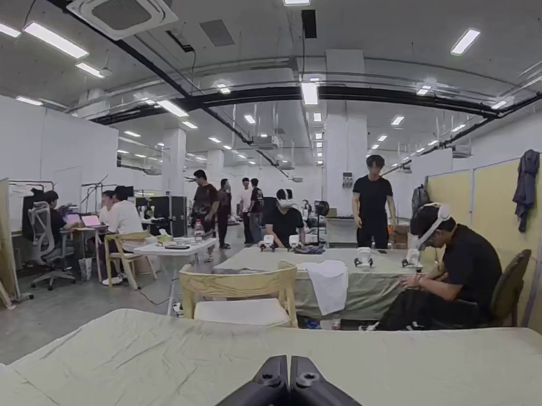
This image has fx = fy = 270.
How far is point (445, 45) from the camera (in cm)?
505.2
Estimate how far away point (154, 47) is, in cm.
532.6
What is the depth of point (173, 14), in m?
2.252
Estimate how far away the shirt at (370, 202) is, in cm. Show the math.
Actual span: about 47.7 cm
Opposite edges: (369, 220), (373, 181)
Span in the image = sqrt((373 - 369)^2 + (220 - 181)^2) = 39 px
Depth = focal length * actual span / span in the image = 270 * 47.7 / 39 = 330.2 cm
